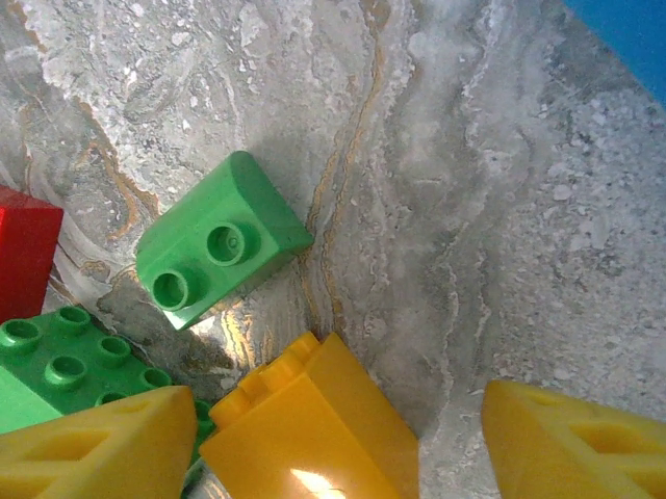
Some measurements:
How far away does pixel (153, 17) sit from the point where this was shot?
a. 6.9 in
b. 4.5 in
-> b. 4.5 in
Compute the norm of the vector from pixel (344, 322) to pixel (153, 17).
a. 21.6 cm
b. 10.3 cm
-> b. 10.3 cm
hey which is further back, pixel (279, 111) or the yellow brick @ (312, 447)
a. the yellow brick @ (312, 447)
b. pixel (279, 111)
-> b. pixel (279, 111)
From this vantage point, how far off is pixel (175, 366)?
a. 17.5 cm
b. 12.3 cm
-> b. 12.3 cm
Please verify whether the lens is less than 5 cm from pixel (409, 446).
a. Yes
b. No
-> b. No
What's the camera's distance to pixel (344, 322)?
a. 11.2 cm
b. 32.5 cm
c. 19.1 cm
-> a. 11.2 cm
